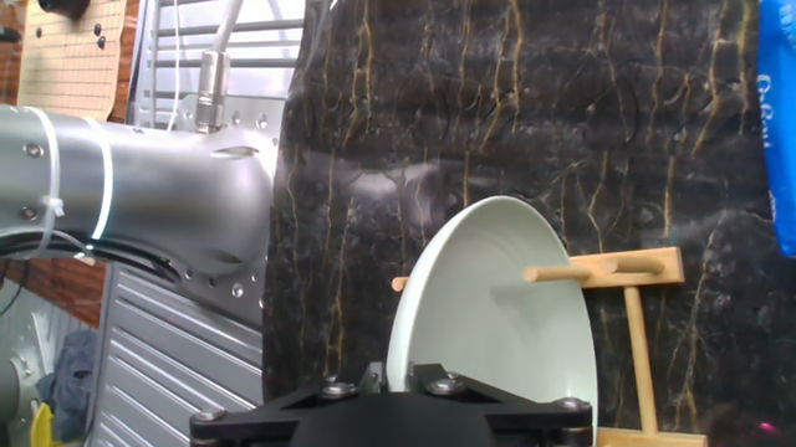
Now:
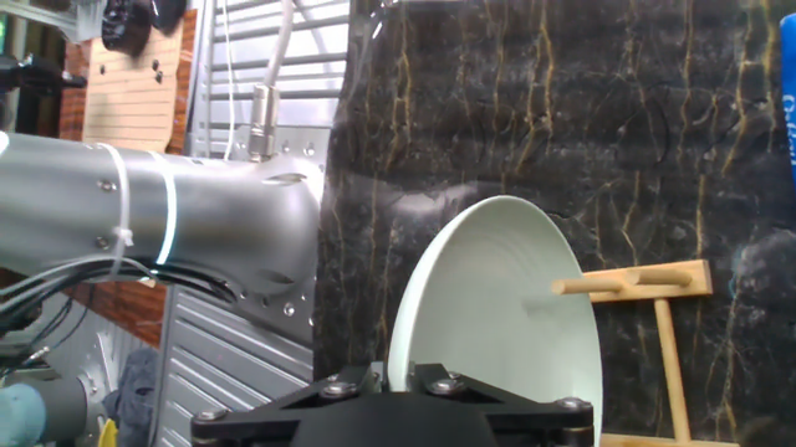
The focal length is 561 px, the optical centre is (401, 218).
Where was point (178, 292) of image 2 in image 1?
[118, 271]
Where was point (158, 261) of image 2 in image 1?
[93, 236]
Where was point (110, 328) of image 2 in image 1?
[46, 308]
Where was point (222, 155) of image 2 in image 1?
[165, 126]
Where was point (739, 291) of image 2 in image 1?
[705, 276]
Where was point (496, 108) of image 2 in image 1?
[462, 83]
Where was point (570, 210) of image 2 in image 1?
[535, 190]
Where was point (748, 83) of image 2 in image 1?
[721, 63]
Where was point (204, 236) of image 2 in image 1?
[145, 210]
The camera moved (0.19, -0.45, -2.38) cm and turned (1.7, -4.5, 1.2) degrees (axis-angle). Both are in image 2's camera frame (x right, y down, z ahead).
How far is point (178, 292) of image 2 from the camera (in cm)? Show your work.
In image 1: (118, 271)
Lens distortion: small
Corrected for the turn = (118, 271) rotated by (-1.7, 4.5, -1.2) degrees = (172, 291)
Disparity in x = 172 − 178 = -6 px, too small to triangulate
Depth ≈ 82.6 cm
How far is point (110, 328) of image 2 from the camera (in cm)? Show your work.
In image 1: (46, 308)
Lens distortion: small
Corrected for the turn = (46, 308) rotated by (-1.7, 4.5, -1.2) degrees = (105, 327)
Disparity in x = 105 − 110 = -5 px, too small to triangulate
Depth ≈ 117.0 cm
